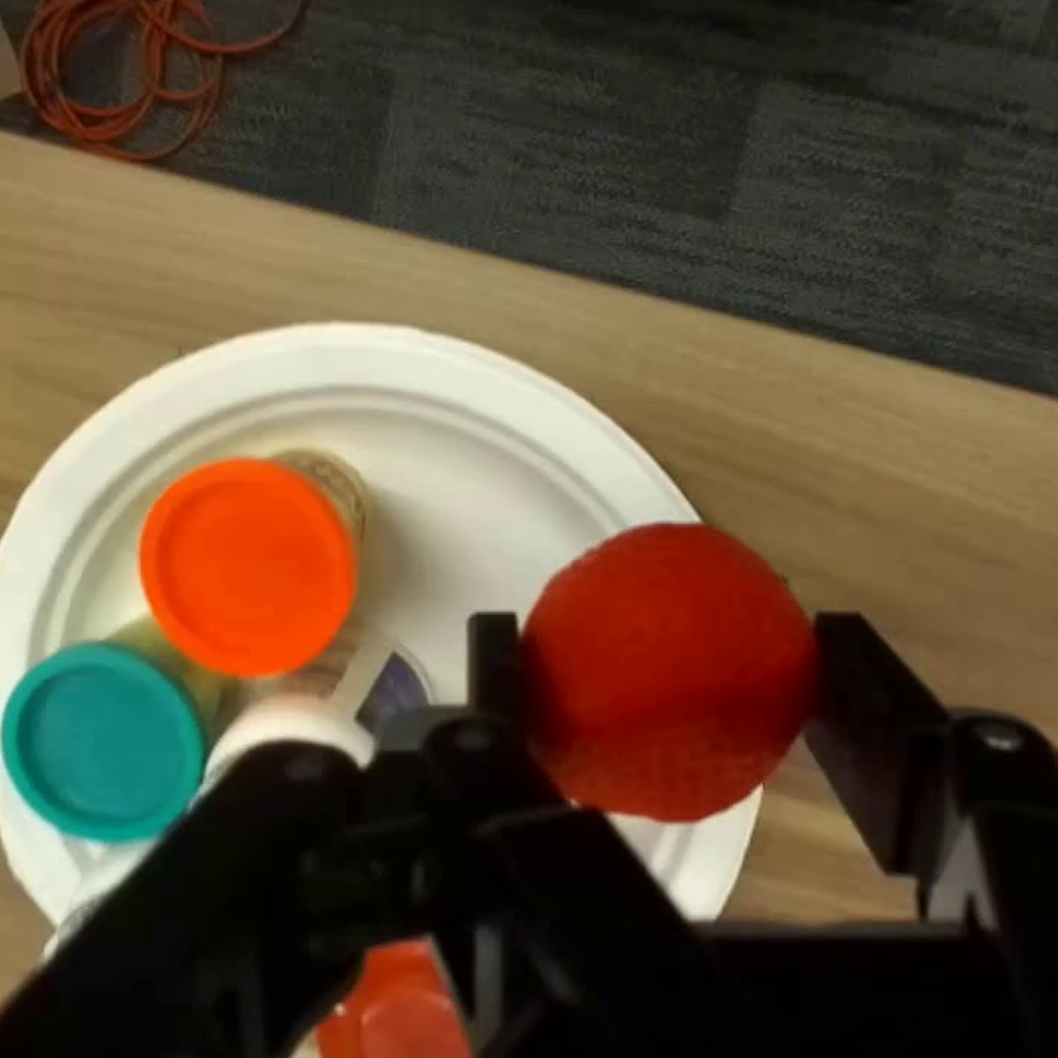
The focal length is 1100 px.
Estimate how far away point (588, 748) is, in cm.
15.1
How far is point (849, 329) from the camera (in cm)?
130.8
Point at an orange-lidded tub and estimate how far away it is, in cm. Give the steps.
Position in the image: (249, 567)
Edges: (245, 458), (251, 676)
Apparent span = √((251 - 245)² + (676 - 458)²) = 218 px
Real span ≈ 5.2 cm
Distance from the camera = focal length · real span / apparent span = 1100 · 5.2 / 218 = 26.2 cm
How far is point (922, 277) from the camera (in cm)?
128.1
